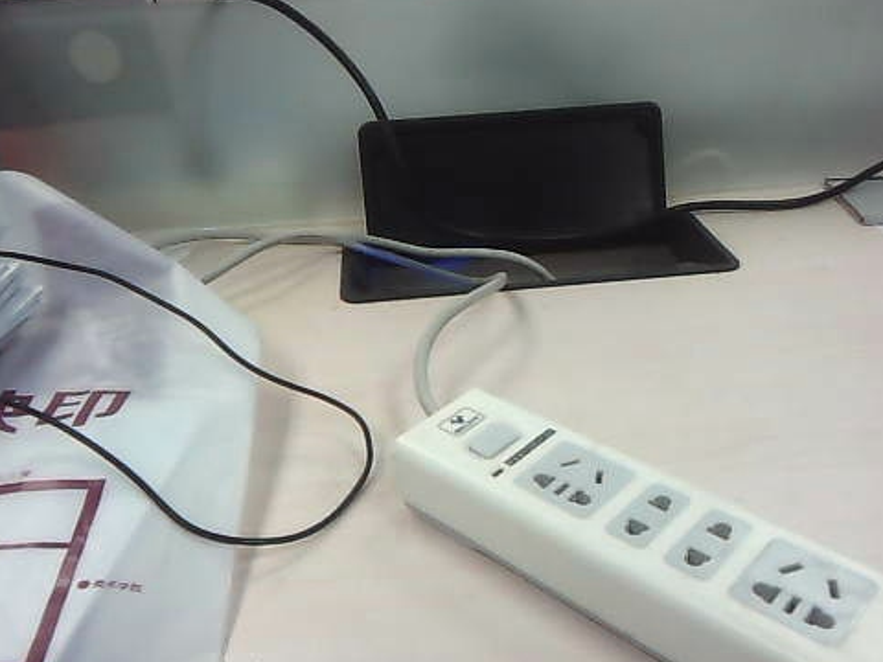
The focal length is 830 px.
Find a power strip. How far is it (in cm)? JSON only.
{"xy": [791, 629], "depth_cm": 24.6}
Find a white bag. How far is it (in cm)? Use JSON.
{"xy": [52, 615], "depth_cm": 28.0}
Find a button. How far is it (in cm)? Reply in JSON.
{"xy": [497, 436], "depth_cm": 33.7}
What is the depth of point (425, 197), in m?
0.607
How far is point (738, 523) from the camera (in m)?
0.286
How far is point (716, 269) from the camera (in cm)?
54.7
